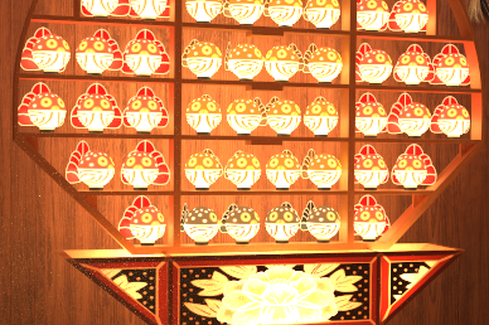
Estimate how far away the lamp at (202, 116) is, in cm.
445.1
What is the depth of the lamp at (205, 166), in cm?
446.2
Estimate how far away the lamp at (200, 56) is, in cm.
444.0
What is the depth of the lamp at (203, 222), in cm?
447.8
